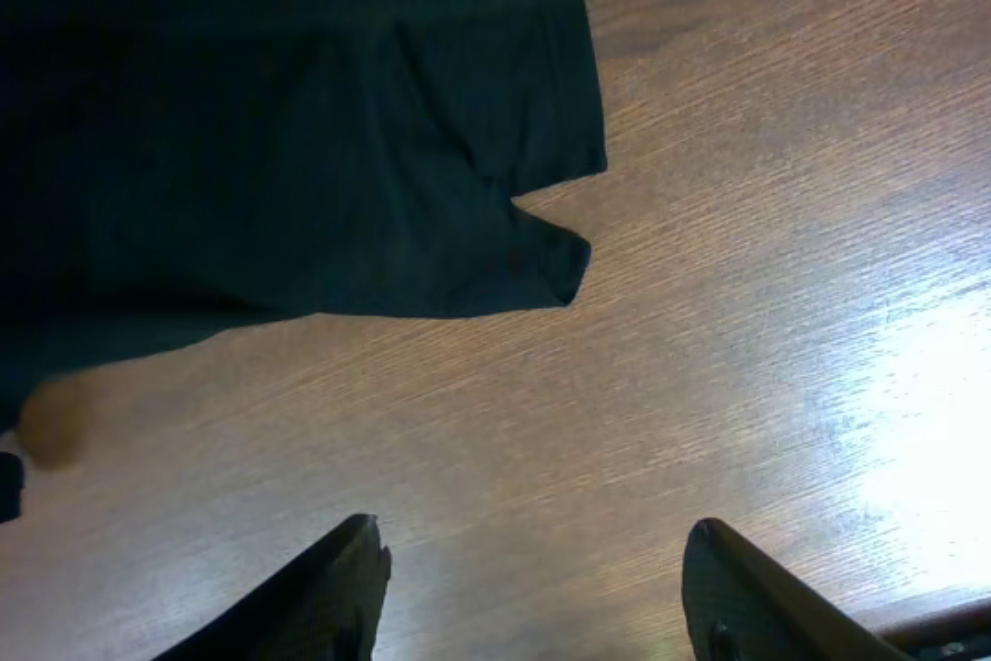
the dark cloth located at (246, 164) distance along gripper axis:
22 centimeters
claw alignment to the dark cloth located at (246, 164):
left 14 centimeters and up 2 centimeters
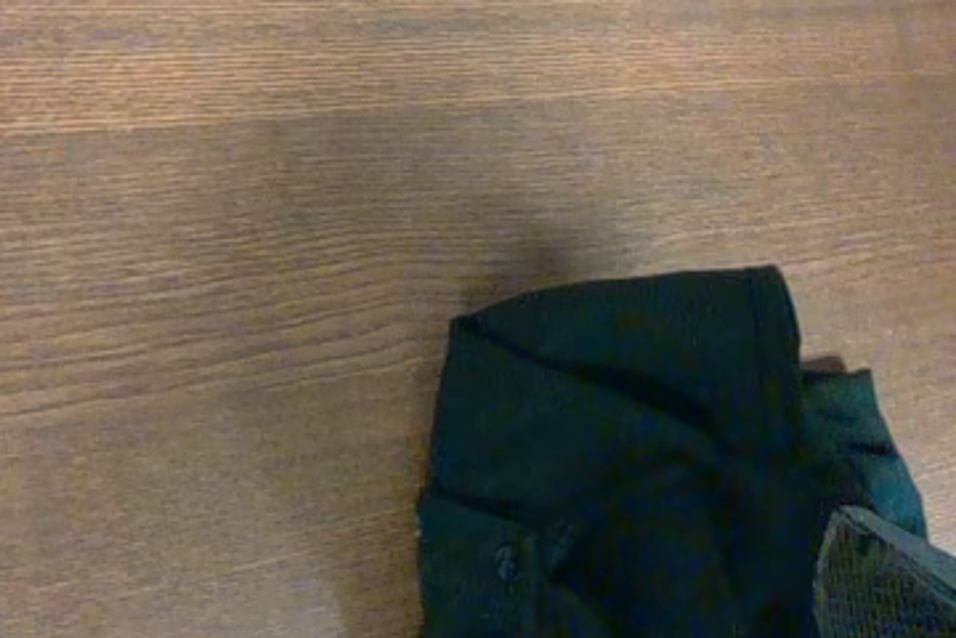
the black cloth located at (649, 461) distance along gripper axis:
17 centimeters
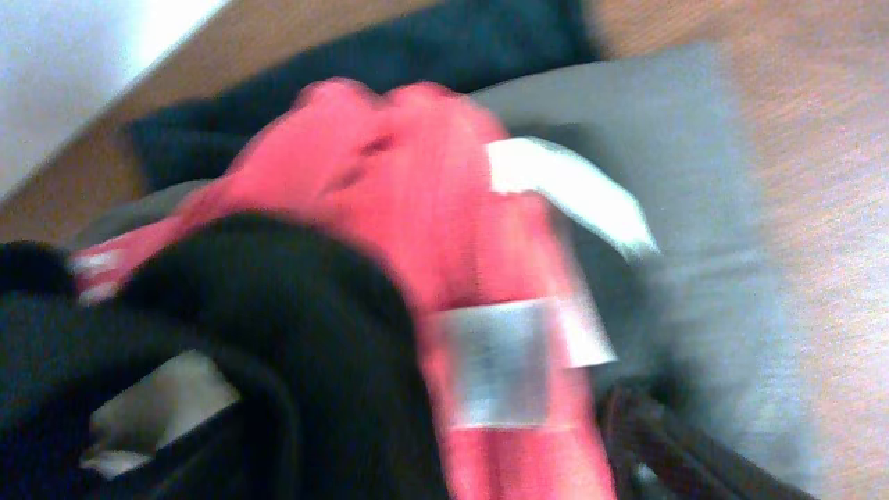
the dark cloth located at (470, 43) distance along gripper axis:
16 centimeters
